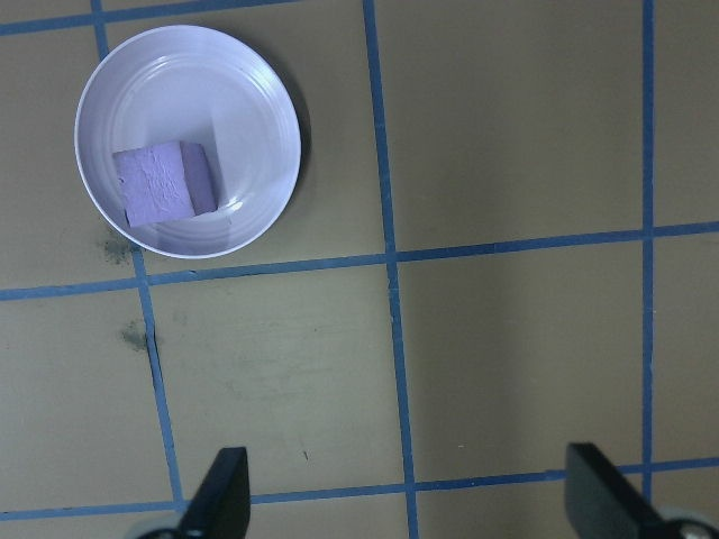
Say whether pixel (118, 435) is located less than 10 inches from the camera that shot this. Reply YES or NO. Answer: NO
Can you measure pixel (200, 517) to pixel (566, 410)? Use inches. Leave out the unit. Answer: 19
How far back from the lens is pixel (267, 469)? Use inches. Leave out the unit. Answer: 21
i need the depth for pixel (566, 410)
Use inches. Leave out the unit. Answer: 20
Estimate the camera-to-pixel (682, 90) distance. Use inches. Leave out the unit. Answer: 18
